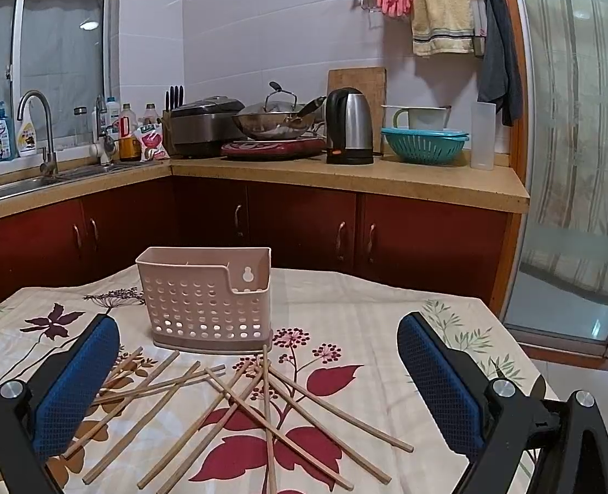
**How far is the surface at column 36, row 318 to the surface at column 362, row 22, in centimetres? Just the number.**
146.1

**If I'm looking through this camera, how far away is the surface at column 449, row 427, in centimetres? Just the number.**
8.0

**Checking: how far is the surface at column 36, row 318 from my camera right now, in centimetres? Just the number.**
49.3

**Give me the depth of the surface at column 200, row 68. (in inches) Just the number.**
64.4

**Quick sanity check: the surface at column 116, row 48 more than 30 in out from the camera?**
Yes

